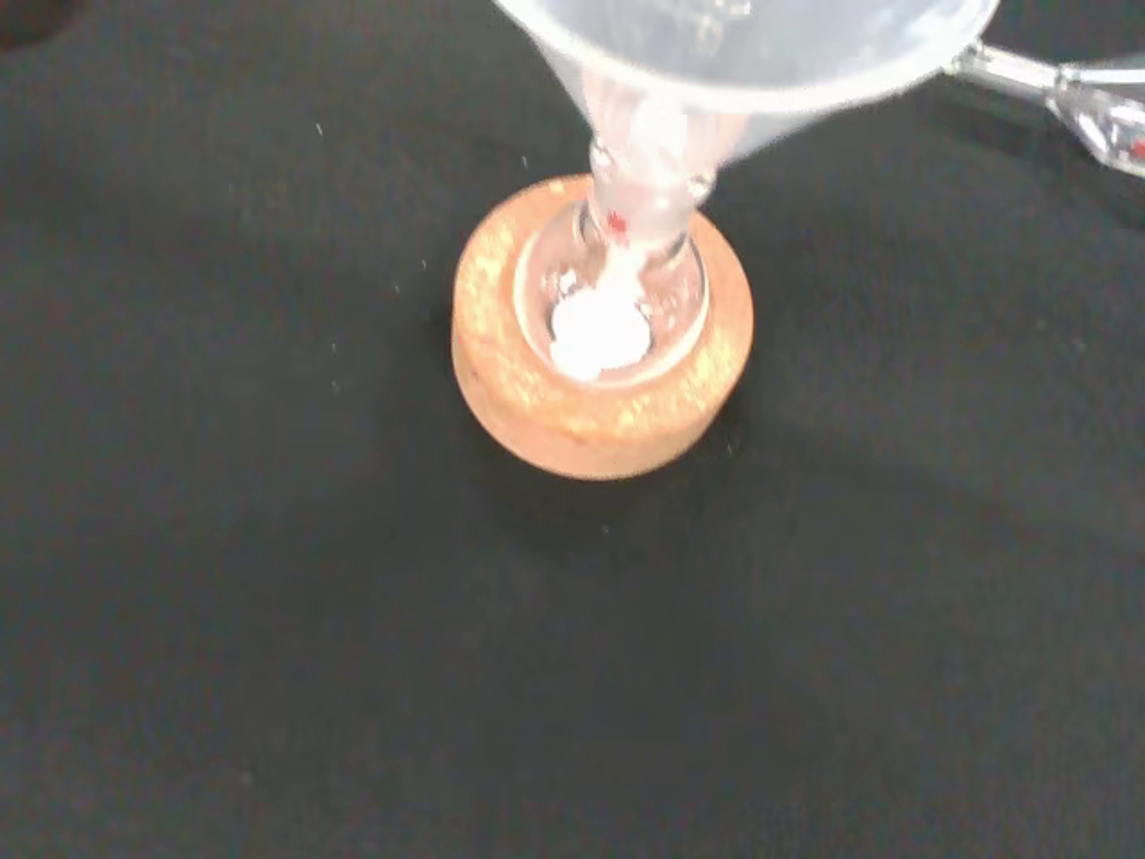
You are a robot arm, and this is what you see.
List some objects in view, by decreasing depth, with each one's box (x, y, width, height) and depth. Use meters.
white powder: [551, 288, 100, 93]; 0.273 m
clear plastic funnel: [496, 0, 502, 385]; 0.265 m

